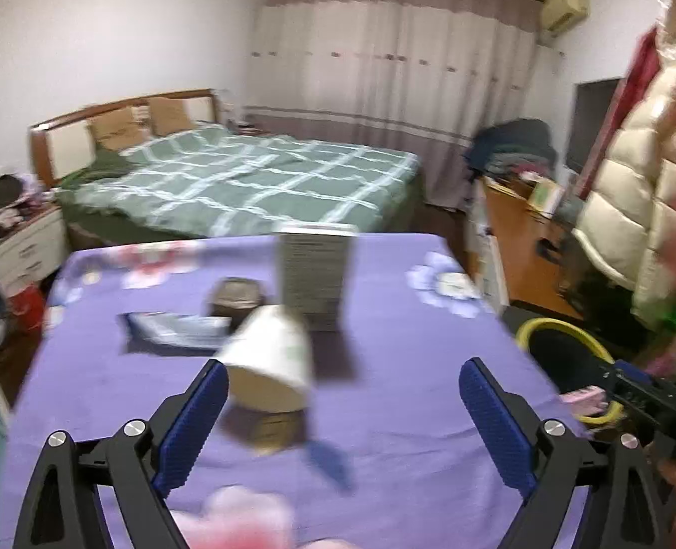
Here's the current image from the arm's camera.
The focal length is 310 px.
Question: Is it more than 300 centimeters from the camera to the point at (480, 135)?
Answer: no

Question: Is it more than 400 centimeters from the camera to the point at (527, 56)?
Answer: no

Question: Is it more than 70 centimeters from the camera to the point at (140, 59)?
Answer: yes

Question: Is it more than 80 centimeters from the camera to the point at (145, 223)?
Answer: yes

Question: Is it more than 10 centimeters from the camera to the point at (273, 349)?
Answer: yes

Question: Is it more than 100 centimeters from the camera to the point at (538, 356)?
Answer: no

